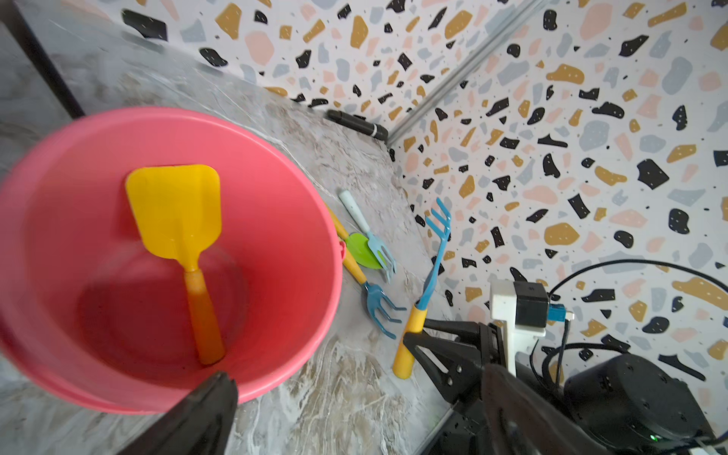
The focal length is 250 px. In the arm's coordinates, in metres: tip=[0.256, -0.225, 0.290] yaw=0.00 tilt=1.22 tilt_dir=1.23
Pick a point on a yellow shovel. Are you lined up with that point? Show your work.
Yellow shovel: at (173, 195)
Spot straight below the gripper: (250, 400)
Gap right in the image ≈ -0.085 m
Gap up in the image ≈ 0.151 m
Image right, in the arm's axes = (cos(yaw), sin(yaw)) = (cos(0.00), sin(0.00)) = (1.000, 0.000)
Image up, in the arm's axes = (-sin(yaw), cos(yaw)) = (0.000, 1.000)
Move = gap right × image right + gap up × image up = -0.085 × (1.000, 0.000) + 0.151 × (0.000, 1.000) = (-0.085, 0.151) m
Goal = tip + move = (0.256, -0.225) + (-0.085, 0.151) = (0.171, -0.074) m
Length of the move = √((-0.085)² + 0.151²) = 0.173 m
Lined up (within 0.02 m)? 0.173 ≥ 0.02, so no
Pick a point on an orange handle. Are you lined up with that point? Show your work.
Orange handle: at (208, 340)
Spot straight below the gripper: (250, 400)
Gap right in the image ≈ 0.000 m
Gap up in the image ≈ 0.062 m
Image right, in the arm's axes = (cos(yaw), sin(yaw)) = (cos(0.00), sin(0.00)) = (1.000, 0.000)
Image up, in the arm's axes = (-sin(yaw), cos(yaw)) = (0.000, 1.000)
Move = gap right × image right + gap up × image up = 0.000 × (1.000, 0.000) + 0.062 × (0.000, 1.000) = (0.000, 0.062) m
Goal = tip + move = (0.256, -0.225) + (0.000, 0.062) = (0.256, -0.163) m
Length of the move = √(0.000² + 0.062²) = 0.062 m
Lined up (within 0.02 m)? 0.062 ≥ 0.02, so no
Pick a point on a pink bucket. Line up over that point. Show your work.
Pink bucket: at (269, 267)
Spot straight below the gripper: (250, 400)
Gap right in the image ≈ 0.035 m
Gap up in the image ≈ 0.143 m
Image right, in the arm's axes = (cos(yaw), sin(yaw)) = (cos(0.00), sin(0.00)) = (1.000, 0.000)
Image up, in the arm's axes = (-sin(yaw), cos(yaw)) = (0.000, 1.000)
Move = gap right × image right + gap up × image up = 0.035 × (1.000, 0.000) + 0.143 × (0.000, 1.000) = (0.035, 0.143) m
Goal = tip + move = (0.256, -0.225) + (0.035, 0.143) = (0.291, -0.082) m
Length of the move = √(0.035² + 0.143²) = 0.147 m
Lined up before the move (within 0.02 m)? 0.147 ≥ 0.02, so no
